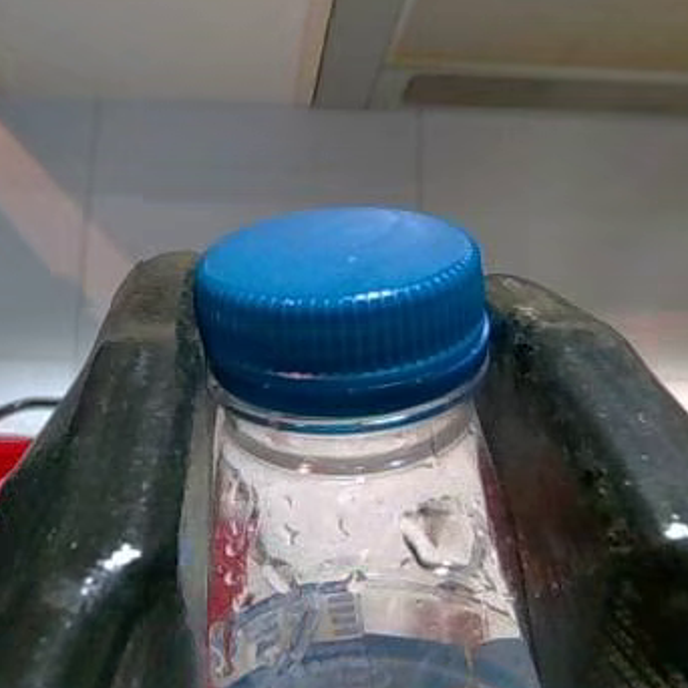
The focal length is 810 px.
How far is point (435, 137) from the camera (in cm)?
79.9
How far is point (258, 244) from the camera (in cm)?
8.9
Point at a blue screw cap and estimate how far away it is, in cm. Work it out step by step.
Position in the image: (338, 286)
Edges: (202, 335), (485, 299)
Size in pixels = sqrt((485 - 202)^2 + (335 - 299)^2) = 285 px
Actual size: about 2.8 cm
Depth = focal length * actual size / size in pixels = 810 * 2.8 / 285 = 8.0 cm
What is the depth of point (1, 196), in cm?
74.0
